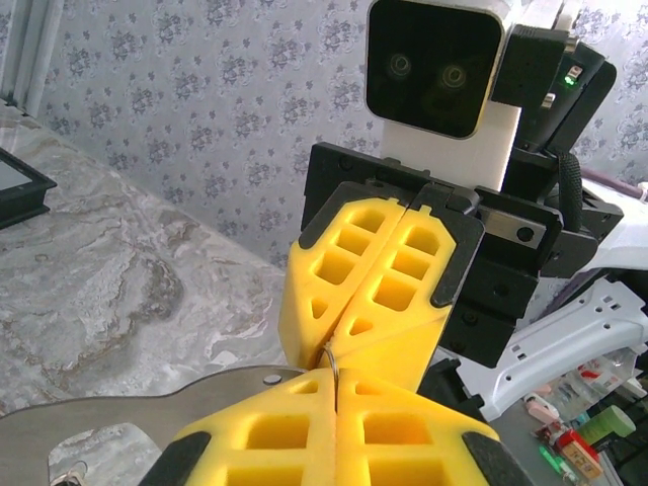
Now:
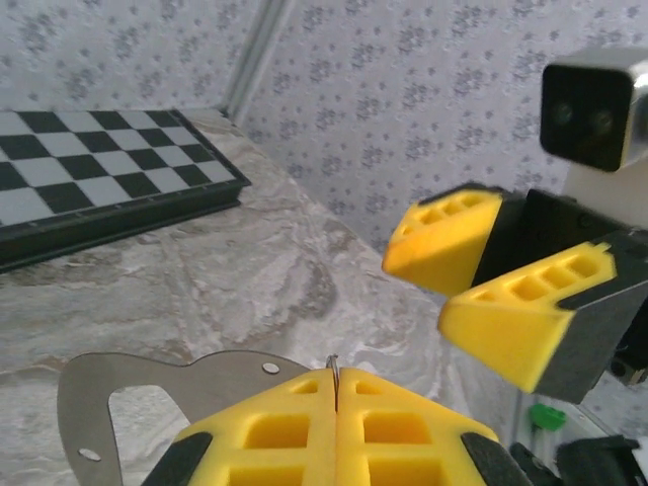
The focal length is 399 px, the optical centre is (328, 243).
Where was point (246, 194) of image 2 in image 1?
[55, 197]
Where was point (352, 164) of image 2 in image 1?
[182, 147]
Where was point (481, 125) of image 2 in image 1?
[304, 95]
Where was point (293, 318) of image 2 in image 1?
[134, 326]
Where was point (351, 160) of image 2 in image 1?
[180, 143]
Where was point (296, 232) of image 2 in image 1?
[126, 230]
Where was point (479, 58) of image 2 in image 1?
[290, 28]
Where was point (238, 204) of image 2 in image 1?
[45, 209]
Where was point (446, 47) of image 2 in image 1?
[256, 17]
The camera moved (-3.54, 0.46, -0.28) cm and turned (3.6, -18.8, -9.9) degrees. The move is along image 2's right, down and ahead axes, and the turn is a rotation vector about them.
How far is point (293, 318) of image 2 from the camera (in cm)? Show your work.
Same point in image 1: (134, 326)
Lens distortion: small
Without the rotation = (134, 326) rotated by (-3.6, 18.8, 9.9) degrees = (264, 322)
Parallax in x = 264 - 293 = -29 px
Pixels from centre = 264 - 328 = -64 px
Depth = (focal length * move right - pixels from centre * move ahead) / parallax = (399 * (-3.54) - (-64) * (-0.28)) / (-29) = (-1412.46 - 17.92) / (-29) = -1430.38 / (-29) = 49.3 cm
